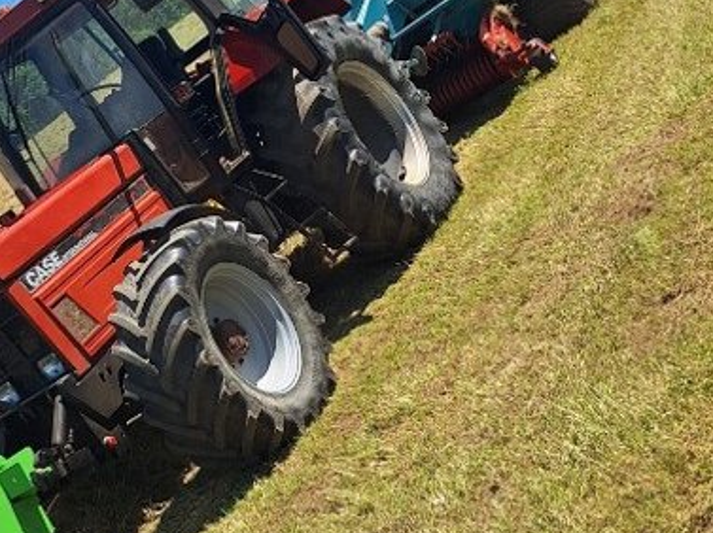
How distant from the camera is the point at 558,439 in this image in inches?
172

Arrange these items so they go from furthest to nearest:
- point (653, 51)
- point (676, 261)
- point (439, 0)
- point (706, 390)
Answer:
point (439, 0) > point (653, 51) > point (676, 261) > point (706, 390)

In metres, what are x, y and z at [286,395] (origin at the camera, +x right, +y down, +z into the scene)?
(-0.39, 0.70, 5.95)

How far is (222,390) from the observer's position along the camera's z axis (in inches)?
212

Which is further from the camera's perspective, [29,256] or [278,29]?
[278,29]

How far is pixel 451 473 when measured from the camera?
465 cm

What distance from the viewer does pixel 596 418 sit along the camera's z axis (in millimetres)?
4326

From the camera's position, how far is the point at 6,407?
5953 millimetres

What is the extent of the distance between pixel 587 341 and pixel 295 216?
3122 mm

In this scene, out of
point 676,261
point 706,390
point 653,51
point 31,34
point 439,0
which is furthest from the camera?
point 439,0

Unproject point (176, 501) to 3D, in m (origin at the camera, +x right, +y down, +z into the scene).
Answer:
(-1.00, 1.30, 6.07)

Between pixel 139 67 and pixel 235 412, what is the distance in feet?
8.01

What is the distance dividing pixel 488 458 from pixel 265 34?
3683mm

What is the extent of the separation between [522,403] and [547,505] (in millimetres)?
784

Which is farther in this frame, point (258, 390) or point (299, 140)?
point (299, 140)

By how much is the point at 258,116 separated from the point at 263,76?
272mm

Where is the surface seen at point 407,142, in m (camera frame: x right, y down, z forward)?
(0.39, -0.96, 8.31)

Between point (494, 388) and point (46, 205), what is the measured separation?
106 inches

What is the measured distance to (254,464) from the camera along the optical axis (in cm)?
578

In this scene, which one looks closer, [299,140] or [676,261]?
[676,261]

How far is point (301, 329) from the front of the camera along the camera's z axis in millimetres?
6272

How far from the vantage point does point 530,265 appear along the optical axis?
603 cm

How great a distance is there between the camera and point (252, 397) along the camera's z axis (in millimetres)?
5567
